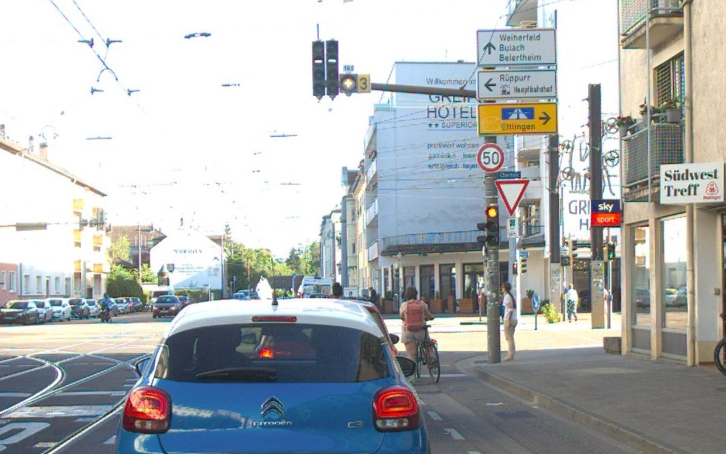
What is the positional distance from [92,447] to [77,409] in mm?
3772

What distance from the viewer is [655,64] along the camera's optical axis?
21.1 meters

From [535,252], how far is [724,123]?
50.0m

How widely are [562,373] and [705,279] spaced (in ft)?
9.52

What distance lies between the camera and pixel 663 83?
21.2 meters

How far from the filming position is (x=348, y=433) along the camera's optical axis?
554cm

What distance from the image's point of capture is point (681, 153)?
1917 cm

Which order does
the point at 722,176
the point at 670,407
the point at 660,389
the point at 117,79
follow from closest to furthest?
the point at 670,407 < the point at 660,389 < the point at 722,176 < the point at 117,79

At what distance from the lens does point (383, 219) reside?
7429 centimetres

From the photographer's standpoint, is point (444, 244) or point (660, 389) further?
point (444, 244)

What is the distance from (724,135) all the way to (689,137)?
1.34 metres

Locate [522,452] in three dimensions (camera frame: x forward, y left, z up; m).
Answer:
(11.01, -1.61, -2.16)

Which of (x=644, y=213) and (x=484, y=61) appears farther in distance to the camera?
(x=484, y=61)

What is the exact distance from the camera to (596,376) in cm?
1743

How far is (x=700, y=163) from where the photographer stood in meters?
17.6

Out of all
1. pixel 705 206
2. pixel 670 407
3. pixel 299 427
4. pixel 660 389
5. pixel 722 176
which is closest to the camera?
pixel 299 427

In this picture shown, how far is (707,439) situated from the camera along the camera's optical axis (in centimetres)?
1026

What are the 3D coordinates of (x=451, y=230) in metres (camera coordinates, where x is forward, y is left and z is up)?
(74.30, -5.93, -0.24)

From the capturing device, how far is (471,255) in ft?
230

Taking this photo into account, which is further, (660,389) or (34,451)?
(660,389)

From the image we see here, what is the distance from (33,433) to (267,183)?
95.6 ft

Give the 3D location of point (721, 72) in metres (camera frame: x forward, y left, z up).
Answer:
(17.74, -5.74, 2.35)

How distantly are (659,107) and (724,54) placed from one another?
1.83 meters
